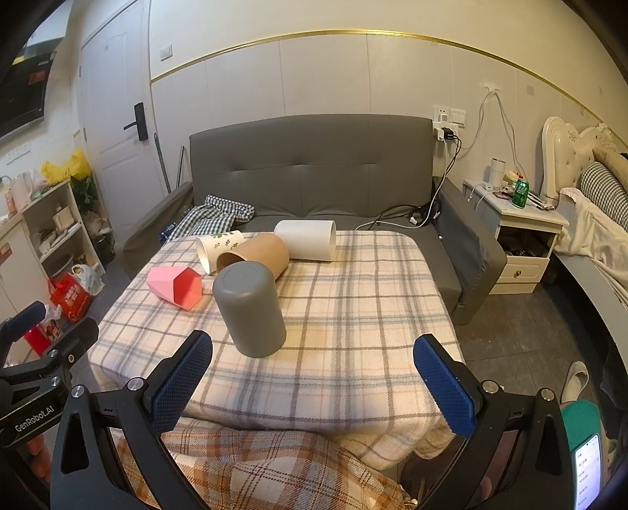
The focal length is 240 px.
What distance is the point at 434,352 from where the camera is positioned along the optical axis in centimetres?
8.5

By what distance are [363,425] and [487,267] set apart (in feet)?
1.875

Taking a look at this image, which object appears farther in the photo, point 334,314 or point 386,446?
point 334,314

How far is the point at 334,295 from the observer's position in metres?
0.358

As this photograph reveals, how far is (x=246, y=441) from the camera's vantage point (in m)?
0.174

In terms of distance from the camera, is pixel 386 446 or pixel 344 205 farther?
pixel 344 205

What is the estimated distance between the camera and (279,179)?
1021mm

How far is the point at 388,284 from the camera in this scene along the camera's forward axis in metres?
0.371

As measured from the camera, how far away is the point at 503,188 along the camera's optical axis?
86.2 cm

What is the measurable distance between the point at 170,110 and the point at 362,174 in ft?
3.655

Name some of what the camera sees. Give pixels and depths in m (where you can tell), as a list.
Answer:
- counter (353, 297): 0.352 m
- grey sofa (314, 172): 0.989 m
- grey cup (250, 309): 0.232 m
- brown paper cup (257, 255)
- checked garment (214, 218): 1.001 m
- pink faceted cup (174, 286): 0.313 m

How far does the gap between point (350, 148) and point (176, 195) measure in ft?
2.824

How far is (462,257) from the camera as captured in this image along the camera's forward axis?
2.212ft

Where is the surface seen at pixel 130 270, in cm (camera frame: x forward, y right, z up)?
(78.6, -75.0, -2.8)

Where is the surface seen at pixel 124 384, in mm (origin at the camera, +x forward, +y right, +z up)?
(235, -273, -174)

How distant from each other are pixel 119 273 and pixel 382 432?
6.299 feet

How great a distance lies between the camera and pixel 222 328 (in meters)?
0.313

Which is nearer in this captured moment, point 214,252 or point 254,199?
point 214,252
